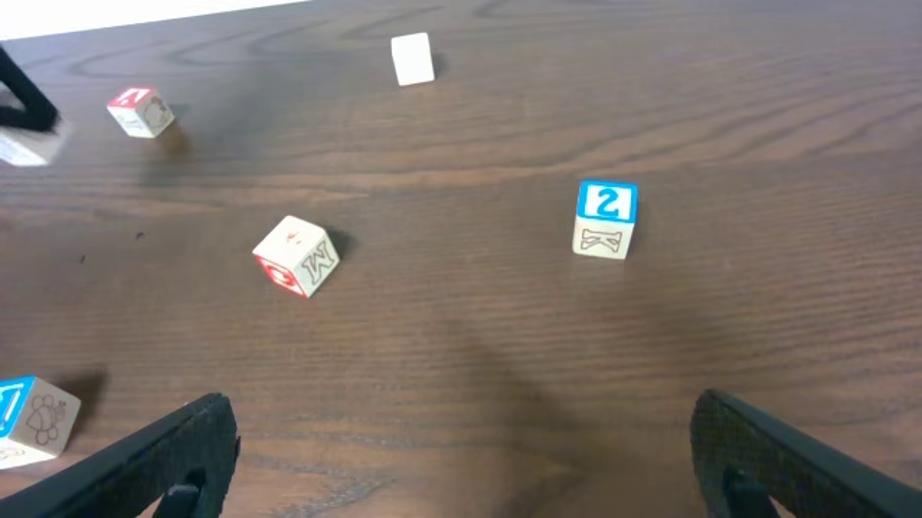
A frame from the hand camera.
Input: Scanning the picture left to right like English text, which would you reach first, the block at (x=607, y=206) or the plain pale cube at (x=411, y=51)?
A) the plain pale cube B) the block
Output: A
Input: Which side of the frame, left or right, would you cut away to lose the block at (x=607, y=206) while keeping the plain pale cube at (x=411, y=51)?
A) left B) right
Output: B
